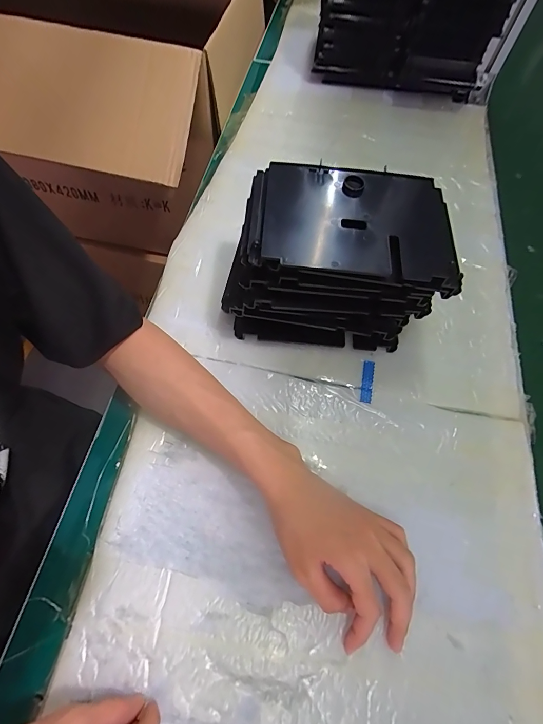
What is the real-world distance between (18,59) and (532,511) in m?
0.883

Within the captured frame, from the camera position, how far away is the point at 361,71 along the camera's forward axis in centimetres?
65.6

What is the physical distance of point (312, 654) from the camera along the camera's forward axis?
11.51 inches

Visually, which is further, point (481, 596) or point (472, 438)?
point (472, 438)

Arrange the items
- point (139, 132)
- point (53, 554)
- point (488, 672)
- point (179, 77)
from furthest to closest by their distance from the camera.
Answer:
point (139, 132) → point (179, 77) → point (53, 554) → point (488, 672)

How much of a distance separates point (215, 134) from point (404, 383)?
20.36 inches

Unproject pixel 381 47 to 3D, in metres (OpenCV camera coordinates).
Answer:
(0.191, -0.545, 0.642)

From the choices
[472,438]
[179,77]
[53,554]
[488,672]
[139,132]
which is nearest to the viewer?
[488,672]

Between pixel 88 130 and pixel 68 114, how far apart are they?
0.121ft

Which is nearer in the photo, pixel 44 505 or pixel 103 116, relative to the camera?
pixel 44 505

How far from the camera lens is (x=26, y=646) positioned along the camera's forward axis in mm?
297

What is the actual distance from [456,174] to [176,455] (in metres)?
0.563

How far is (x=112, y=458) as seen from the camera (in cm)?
36.4

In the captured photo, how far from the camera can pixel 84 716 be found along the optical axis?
23.0 centimetres

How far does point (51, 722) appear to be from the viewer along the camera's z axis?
219mm

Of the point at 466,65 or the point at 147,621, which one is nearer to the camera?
the point at 147,621

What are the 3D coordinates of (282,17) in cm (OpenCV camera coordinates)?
(2.5, -77.2, 82.9)

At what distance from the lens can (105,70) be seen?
54.1 centimetres

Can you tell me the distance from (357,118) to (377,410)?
20.55 inches

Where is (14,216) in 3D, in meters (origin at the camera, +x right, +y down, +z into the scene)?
(-0.175, -0.099, 0.253)

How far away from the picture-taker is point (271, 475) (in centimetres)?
30.6

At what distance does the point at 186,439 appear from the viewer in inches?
14.49

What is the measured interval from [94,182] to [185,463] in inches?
25.17
